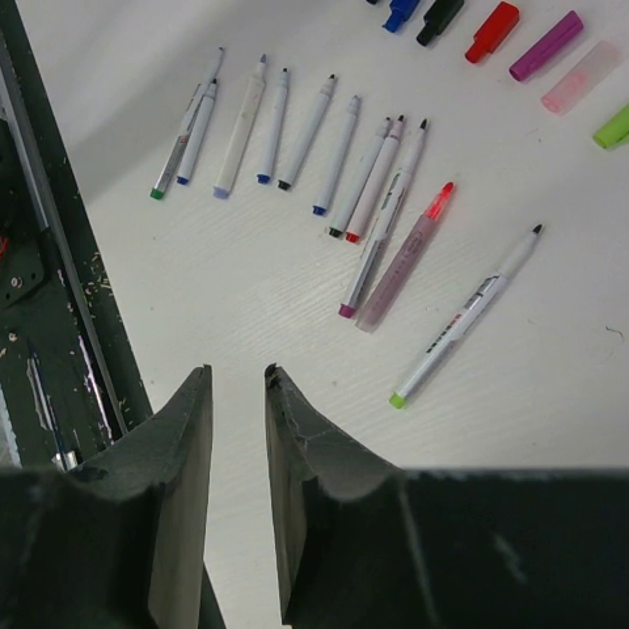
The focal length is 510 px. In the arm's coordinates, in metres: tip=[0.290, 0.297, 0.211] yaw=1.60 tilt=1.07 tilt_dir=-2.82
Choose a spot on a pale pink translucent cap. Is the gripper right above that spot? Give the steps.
Pale pink translucent cap: at (595, 66)
Going straight down, the gripper lands at: (389, 372)
Error right in the image ≈ 0.121 m
Error up in the image ≈ 0.170 m
Image right, in the arm's axes = (cos(yaw), sin(yaw)) = (cos(1.60), sin(1.60)) = (-0.029, 1.000)
Image up, in the arm's axes = (-sin(yaw), cos(yaw)) = (-1.000, -0.029)
Move = error right × image right + error up × image up = 0.121 × (-0.029, 1.000) + 0.170 × (-1.000, -0.029) = (-0.174, 0.116) m
New position = tip + move = (0.290, 0.297) + (-0.174, 0.116) = (0.116, 0.413) m
Distance to move = √((-0.174)² + 0.116²) = 0.209 m
Lined up (within 0.02 m)? 0.209 ≥ 0.02, so no
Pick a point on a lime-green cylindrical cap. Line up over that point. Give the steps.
Lime-green cylindrical cap: at (619, 127)
Going straight down, the gripper lands at: (389, 372)
Error right in the image ≈ 0.128 m
Error up in the image ≈ 0.129 m
Image right, in the arm's axes = (cos(yaw), sin(yaw)) = (cos(1.60), sin(1.60)) = (-0.029, 1.000)
Image up, in the arm's axes = (-sin(yaw), cos(yaw)) = (-1.000, -0.029)
Move = error right × image right + error up × image up = 0.128 × (-0.029, 1.000) + 0.129 × (-1.000, -0.029) = (-0.133, 0.124) m
New position = tip + move = (0.290, 0.297) + (-0.133, 0.124) = (0.157, 0.421) m
Distance to move = √((-0.133)² + 0.124²) = 0.182 m
Lined up to begin with (within 0.02 m)? 0.182 ≥ 0.02, so no
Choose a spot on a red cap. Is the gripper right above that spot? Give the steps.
Red cap: at (502, 20)
Going straight down, the gripper lands at: (389, 372)
Error right in the image ≈ 0.077 m
Error up in the image ≈ 0.207 m
Image right, in the arm's axes = (cos(yaw), sin(yaw)) = (cos(1.60), sin(1.60)) = (-0.029, 1.000)
Image up, in the arm's axes = (-sin(yaw), cos(yaw)) = (-1.000, -0.029)
Move = error right × image right + error up × image up = 0.077 × (-0.029, 1.000) + 0.207 × (-1.000, -0.029) = (-0.209, 0.071) m
New position = tip + move = (0.290, 0.297) + (-0.209, 0.071) = (0.081, 0.368) m
Distance to move = √((-0.209)² + 0.071²) = 0.221 m
Lined up (within 0.02 m)? 0.221 ≥ 0.02, so no
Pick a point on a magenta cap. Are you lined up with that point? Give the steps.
Magenta cap: at (569, 26)
Going straight down, the gripper lands at: (389, 372)
Error right in the image ≈ 0.109 m
Error up in the image ≈ 0.192 m
Image right, in the arm's axes = (cos(yaw), sin(yaw)) = (cos(1.60), sin(1.60)) = (-0.029, 1.000)
Image up, in the arm's axes = (-sin(yaw), cos(yaw)) = (-1.000, -0.029)
Move = error right × image right + error up × image up = 0.109 × (-0.029, 1.000) + 0.192 × (-1.000, -0.029) = (-0.195, 0.103) m
New position = tip + move = (0.290, 0.297) + (-0.195, 0.103) = (0.095, 0.400) m
Distance to move = √((-0.195)² + 0.103²) = 0.221 m
Lined up (within 0.02 m)? 0.221 ≥ 0.02, so no
